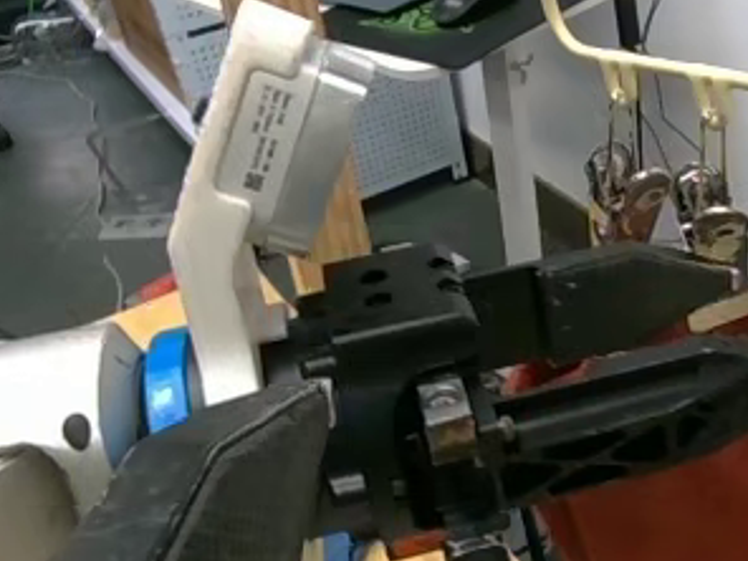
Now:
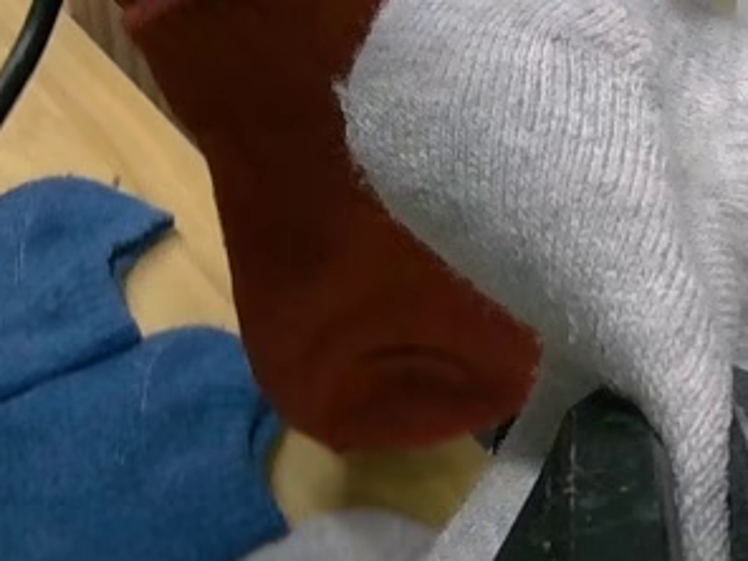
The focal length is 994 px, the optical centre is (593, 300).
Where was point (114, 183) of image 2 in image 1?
hidden
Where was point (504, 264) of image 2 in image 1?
moved
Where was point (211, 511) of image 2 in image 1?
out of view
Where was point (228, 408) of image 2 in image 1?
out of view
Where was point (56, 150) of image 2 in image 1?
hidden
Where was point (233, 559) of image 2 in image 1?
out of view
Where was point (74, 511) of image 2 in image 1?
out of view
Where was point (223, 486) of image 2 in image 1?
out of view
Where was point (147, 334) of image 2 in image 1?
out of view
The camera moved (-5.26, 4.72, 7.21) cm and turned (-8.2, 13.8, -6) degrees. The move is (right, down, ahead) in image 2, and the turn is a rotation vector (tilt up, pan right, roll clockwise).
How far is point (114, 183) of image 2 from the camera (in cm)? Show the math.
In image 1: hidden, so can't triangulate
Estimated depth ≈ 37.1 cm
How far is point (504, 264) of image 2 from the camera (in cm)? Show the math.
In image 1: it moved, so can't triangulate
Estimated depth ≈ 8.9 cm
